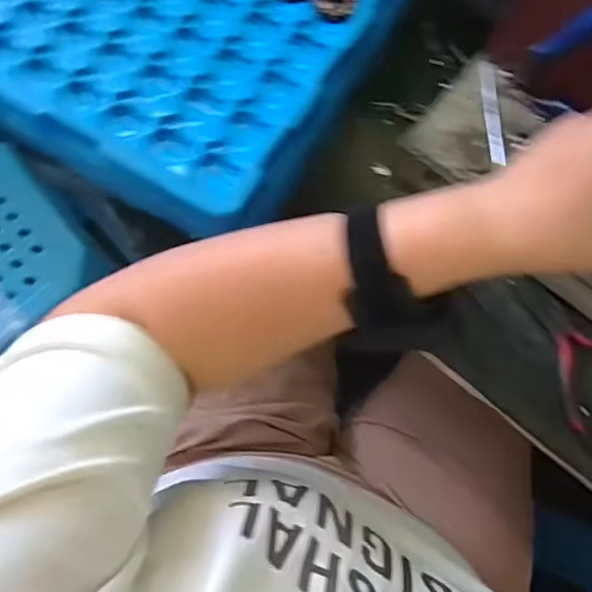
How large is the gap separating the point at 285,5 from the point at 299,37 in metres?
0.030

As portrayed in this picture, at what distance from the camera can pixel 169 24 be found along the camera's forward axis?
1.250ft

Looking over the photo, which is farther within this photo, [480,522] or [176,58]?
[480,522]

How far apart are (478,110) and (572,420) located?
21.8 centimetres

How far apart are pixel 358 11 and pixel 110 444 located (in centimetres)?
32.8

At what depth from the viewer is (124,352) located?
0.272 meters

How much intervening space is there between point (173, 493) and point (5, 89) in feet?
0.951

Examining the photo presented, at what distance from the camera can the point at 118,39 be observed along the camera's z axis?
378mm

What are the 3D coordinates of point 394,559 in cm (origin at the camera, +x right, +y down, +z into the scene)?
(5.1, 13.8, 30.9)

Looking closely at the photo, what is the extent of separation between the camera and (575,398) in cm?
37.6

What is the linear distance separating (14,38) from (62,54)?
39mm

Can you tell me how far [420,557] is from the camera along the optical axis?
33.3 centimetres

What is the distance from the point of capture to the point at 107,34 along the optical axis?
37.9 centimetres

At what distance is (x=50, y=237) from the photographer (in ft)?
2.439

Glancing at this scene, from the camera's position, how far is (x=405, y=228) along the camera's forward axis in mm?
265

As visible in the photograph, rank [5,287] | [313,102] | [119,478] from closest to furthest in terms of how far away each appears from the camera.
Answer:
[119,478] < [313,102] < [5,287]

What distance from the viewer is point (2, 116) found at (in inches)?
14.35

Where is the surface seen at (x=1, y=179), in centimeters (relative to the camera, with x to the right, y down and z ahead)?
(-41.9, -16.8, 74.4)

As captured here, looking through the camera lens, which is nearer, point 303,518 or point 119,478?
point 119,478

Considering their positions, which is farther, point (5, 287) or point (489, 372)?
point (5, 287)

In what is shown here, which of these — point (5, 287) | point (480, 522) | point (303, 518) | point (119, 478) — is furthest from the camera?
point (5, 287)

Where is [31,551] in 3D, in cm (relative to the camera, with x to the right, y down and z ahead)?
(-8.8, 8.3, 18.9)

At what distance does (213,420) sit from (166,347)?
245 mm
